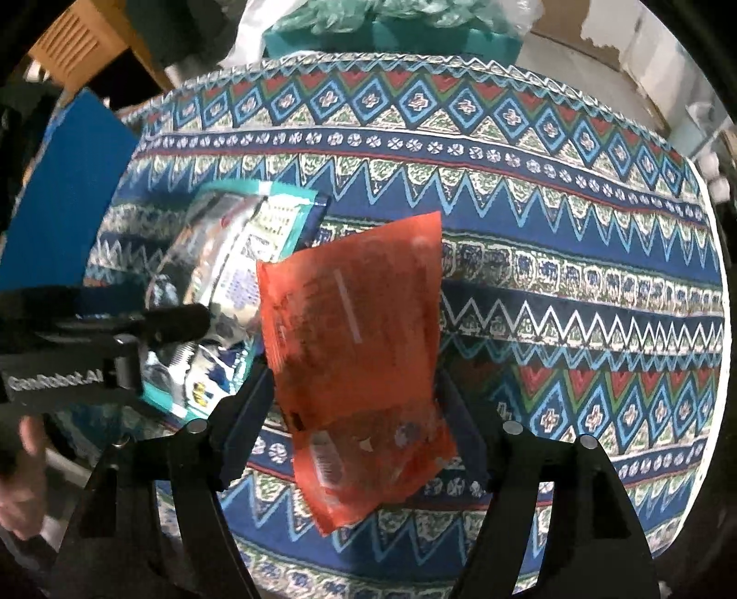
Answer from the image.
Check whether the distance from the camera to pixel (227,410) is below 6 centimeters. Answer yes or no.
No.
How far off is pixel (340,278) from pixel (227,410)? In centimeters, please. Tell me briefly.
roughly 7.9 centimeters
In this picture, how far from the camera is pixel (371,402)? In centimeters, please. Tell me briefly.
Close to 12.0 centimeters.
